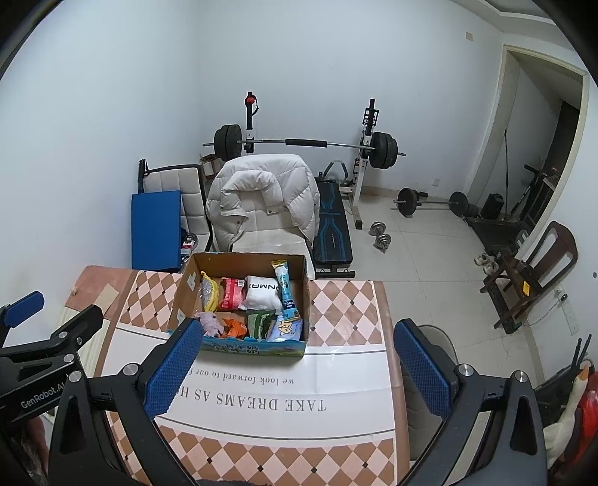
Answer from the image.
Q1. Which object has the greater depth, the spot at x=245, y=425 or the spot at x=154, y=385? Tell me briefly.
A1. The spot at x=245, y=425 is further away.

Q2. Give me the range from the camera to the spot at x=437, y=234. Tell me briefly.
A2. Its depth is about 1991 millimetres.

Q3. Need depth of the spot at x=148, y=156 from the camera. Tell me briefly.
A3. I'd estimate 1041 millimetres.

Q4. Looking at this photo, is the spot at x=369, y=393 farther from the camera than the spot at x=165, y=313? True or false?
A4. False.

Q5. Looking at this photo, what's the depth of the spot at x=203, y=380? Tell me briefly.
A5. I'd estimate 469 millimetres.

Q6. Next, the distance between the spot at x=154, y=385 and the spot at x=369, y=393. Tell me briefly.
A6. It comes to 544 millimetres.

